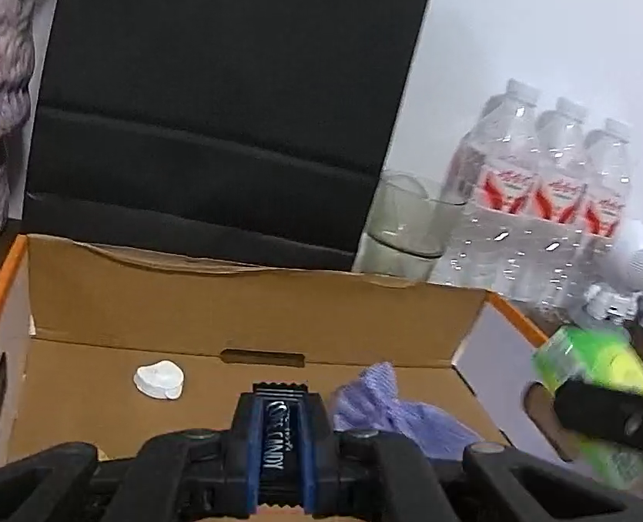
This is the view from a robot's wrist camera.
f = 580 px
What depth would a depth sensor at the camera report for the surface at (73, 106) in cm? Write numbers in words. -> thirty-six centimetres
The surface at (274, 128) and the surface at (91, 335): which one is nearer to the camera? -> the surface at (91, 335)
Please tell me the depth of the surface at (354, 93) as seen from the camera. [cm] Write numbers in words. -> thirty-nine centimetres
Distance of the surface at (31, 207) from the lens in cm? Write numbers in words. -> thirty-eight centimetres
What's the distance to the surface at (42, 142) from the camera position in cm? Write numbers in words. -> thirty-seven centimetres
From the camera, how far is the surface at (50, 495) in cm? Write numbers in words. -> seven centimetres
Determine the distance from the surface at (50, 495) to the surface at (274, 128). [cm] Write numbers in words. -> thirty-five centimetres
